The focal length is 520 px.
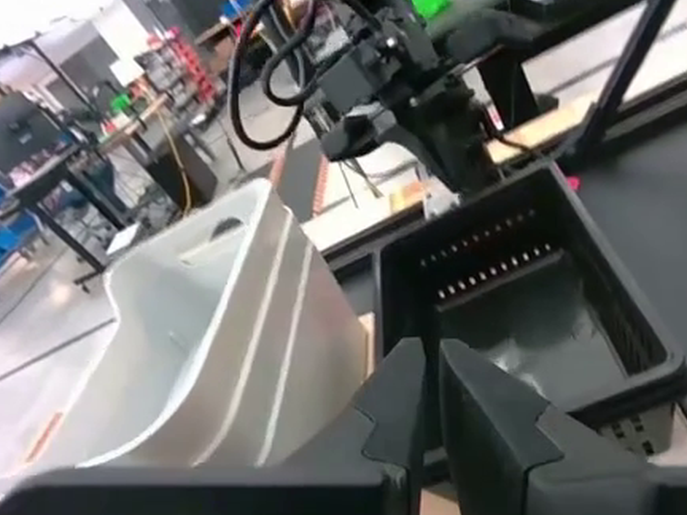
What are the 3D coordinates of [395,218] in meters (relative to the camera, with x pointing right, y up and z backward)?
(0.077, 0.057, -0.754)

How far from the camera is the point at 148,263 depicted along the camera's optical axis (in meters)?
0.367

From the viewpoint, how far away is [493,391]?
0.076 meters

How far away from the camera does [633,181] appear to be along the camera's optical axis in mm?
542

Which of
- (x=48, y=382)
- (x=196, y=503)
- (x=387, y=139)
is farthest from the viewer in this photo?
(x=48, y=382)

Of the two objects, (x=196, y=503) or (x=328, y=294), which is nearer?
(x=196, y=503)

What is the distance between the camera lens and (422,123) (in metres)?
0.406

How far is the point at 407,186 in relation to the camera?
0.816 meters

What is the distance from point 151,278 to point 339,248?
0.419m

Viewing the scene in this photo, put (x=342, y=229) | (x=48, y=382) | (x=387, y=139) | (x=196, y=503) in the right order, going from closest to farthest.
(x=196, y=503) → (x=387, y=139) → (x=342, y=229) → (x=48, y=382)

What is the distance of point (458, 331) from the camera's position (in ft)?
1.014

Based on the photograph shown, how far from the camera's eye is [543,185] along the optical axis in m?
0.280

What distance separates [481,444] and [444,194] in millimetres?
658

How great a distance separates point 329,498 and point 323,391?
9.49 inches

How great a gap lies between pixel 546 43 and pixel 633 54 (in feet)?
1.236

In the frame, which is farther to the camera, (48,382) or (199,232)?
(48,382)

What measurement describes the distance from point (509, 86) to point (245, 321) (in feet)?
2.898

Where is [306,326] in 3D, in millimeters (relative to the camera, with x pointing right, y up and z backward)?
(-20, -37, -279)

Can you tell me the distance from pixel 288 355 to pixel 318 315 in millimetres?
54

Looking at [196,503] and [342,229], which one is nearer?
[196,503]

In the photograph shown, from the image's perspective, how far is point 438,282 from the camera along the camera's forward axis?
315mm

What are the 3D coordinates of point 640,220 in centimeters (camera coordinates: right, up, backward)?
(29.9, 3.8, -49.5)

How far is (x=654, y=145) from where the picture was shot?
0.566 metres
